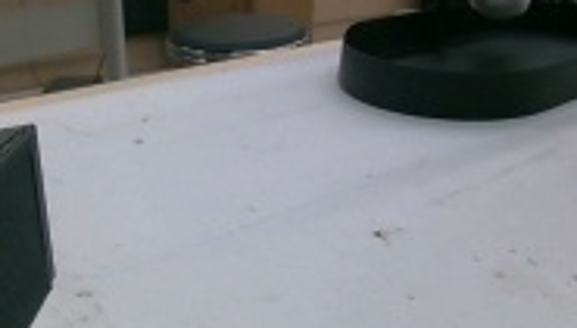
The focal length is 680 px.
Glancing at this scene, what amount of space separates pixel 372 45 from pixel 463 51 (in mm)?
93

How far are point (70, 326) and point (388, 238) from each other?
0.404 ft

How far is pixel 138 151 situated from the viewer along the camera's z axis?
1.175 ft

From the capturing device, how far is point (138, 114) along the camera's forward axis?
1.343ft

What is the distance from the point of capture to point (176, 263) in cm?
25.6

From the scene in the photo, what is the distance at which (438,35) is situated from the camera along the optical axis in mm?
555

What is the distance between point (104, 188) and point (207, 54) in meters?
1.114

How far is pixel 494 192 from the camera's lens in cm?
31.1

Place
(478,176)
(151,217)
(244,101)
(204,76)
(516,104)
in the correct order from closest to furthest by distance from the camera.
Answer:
(151,217)
(478,176)
(516,104)
(244,101)
(204,76)

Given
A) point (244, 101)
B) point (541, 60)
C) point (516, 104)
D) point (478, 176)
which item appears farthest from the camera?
point (541, 60)

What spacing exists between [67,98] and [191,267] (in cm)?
23.9

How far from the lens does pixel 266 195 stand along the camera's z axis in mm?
309

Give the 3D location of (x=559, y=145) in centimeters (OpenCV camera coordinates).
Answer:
(14.8, -1.1, 36.5)

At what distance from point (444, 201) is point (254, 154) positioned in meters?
0.102

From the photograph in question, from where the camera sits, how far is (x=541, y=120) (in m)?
0.403

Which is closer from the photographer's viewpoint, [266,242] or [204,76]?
[266,242]

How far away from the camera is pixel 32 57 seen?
6.376ft

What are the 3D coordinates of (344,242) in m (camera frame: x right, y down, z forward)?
(0.022, 0.030, 0.270)

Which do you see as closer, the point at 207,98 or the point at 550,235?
the point at 550,235

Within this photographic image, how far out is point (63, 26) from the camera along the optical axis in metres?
1.987

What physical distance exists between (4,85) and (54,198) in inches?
91.34

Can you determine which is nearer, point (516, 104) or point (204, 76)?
point (516, 104)

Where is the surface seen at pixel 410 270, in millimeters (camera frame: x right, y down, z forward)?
(45, 39, 252)
